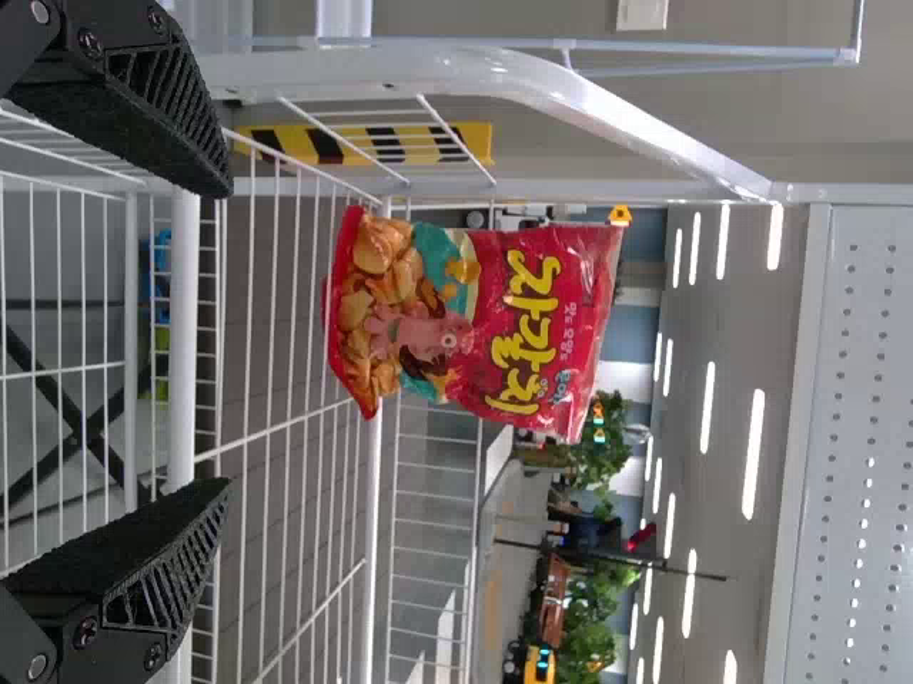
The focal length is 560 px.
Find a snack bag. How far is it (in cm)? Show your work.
Pixel: (477, 319)
Edge pixels: (329, 305), (600, 333)
Span in pixels = sqrt((600 - 329)**2 + (333 - 305)**2) = 272 px
Physical span ~ 20.7 cm
Distance = focal length * physical span / span in pixels = 560 * 20.7 / 272 = 42.6 cm
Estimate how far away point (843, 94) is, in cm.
126.4
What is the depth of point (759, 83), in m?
1.307
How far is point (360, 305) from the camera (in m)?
0.406
